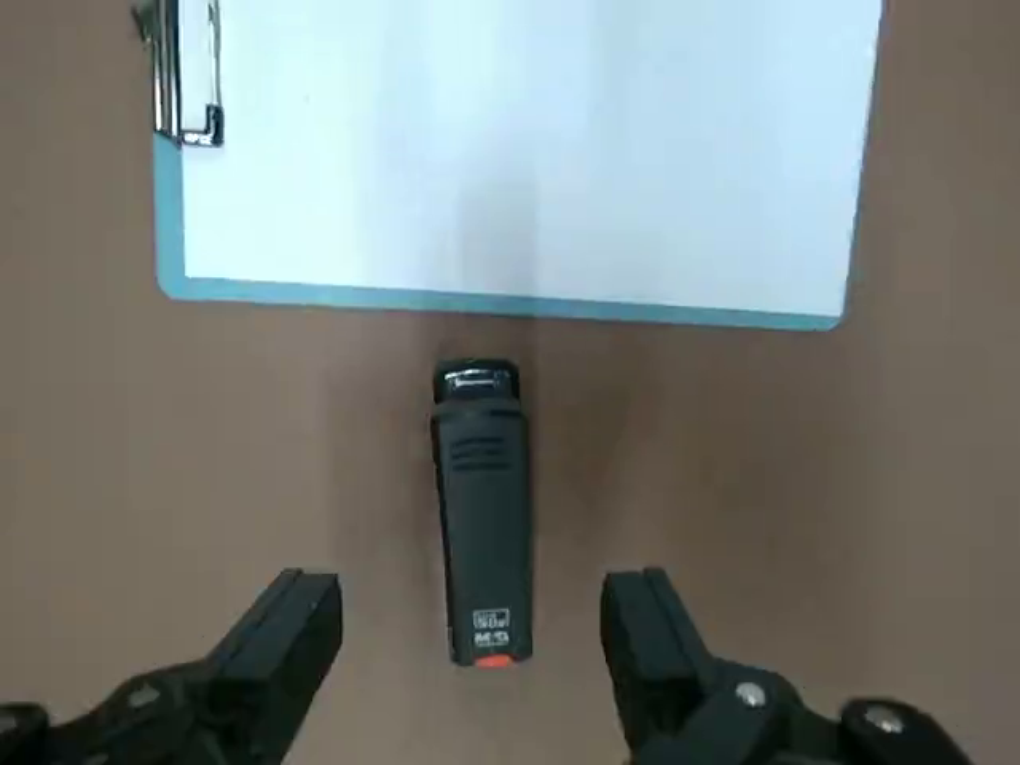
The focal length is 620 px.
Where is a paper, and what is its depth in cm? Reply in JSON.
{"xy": [518, 144], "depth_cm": 26.6}
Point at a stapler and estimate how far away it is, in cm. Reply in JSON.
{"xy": [480, 510], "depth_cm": 21.3}
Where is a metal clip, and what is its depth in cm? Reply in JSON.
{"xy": [185, 72], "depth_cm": 24.9}
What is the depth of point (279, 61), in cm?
25.3
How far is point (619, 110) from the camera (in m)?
0.268
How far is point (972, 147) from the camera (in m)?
0.284
